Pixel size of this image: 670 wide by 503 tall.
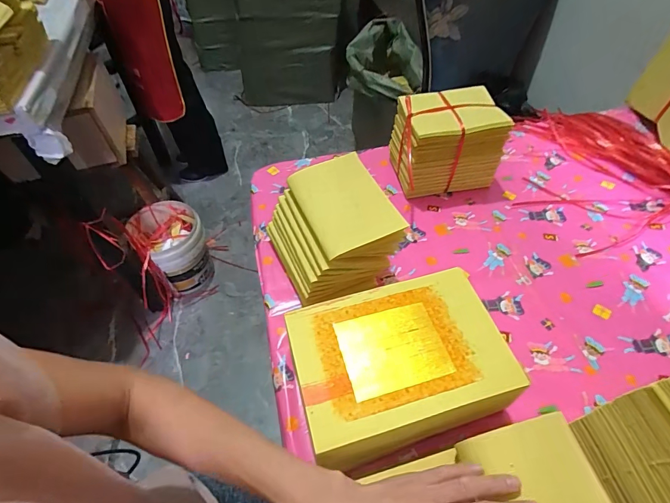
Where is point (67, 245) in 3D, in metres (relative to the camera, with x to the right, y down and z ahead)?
(-0.887, -0.019, 1.242)

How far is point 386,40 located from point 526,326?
1.410 m

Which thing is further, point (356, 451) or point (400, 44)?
point (400, 44)

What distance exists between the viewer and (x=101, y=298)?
4.340 feet

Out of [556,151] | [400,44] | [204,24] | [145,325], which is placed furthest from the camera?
[204,24]

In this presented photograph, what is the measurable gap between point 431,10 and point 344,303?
968 mm

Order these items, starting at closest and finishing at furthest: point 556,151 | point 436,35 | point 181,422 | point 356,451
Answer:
point 181,422
point 356,451
point 556,151
point 436,35

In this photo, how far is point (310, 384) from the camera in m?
0.384

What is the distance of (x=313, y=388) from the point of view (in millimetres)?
382

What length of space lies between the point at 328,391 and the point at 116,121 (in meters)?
1.744

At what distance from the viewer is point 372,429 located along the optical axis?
0.357 metres

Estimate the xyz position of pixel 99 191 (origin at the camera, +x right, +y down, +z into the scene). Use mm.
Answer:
(-1136, -289, 1809)

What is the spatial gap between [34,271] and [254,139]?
1190mm

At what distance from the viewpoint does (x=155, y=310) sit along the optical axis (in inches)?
53.85

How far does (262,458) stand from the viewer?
0.326 m

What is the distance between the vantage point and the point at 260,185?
70.7 centimetres

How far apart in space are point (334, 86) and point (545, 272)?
2.018 metres

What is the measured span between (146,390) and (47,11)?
125.2 centimetres

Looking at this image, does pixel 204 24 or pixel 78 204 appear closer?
pixel 78 204

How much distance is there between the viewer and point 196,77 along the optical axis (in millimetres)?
2538

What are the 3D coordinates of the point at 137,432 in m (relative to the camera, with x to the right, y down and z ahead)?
(-0.172, 0.158, 0.327)

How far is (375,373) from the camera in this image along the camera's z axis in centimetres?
39.1

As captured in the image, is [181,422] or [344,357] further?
[344,357]
